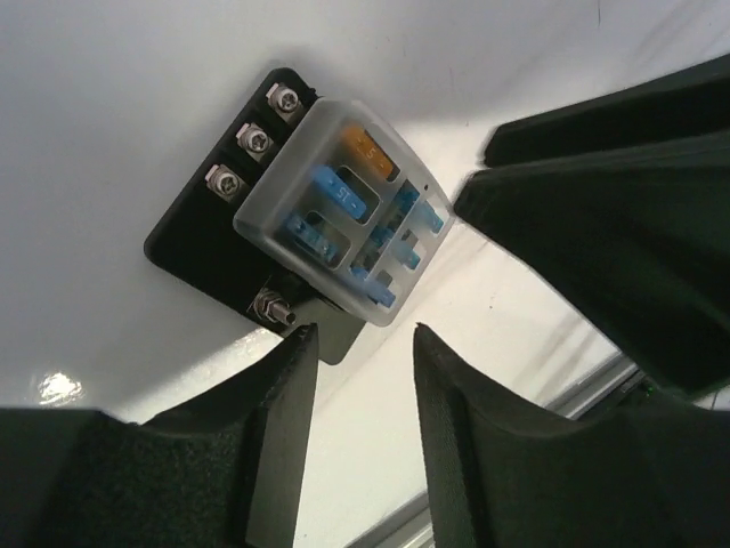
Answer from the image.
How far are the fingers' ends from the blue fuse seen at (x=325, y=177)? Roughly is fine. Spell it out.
fifty-one millimetres

